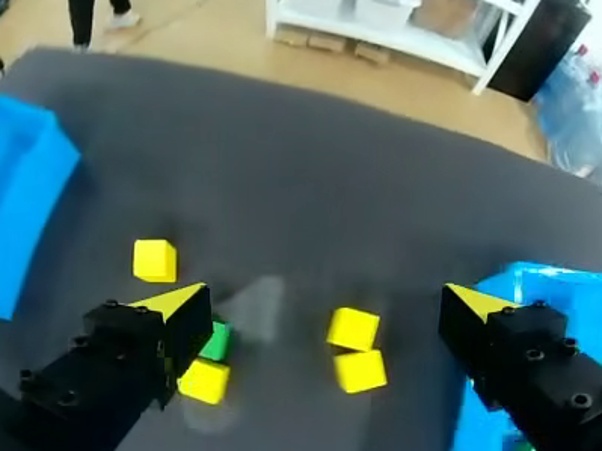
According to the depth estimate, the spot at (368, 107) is 34.3 cm from the camera.
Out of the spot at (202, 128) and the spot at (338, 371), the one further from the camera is the spot at (202, 128).
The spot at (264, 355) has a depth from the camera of 24.9 cm.
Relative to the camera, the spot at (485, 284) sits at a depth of 25.4 cm.
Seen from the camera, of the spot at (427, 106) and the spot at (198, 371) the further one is the spot at (427, 106).
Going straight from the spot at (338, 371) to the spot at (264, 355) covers 6.1 cm.
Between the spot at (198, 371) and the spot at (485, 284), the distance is 25.1 cm.
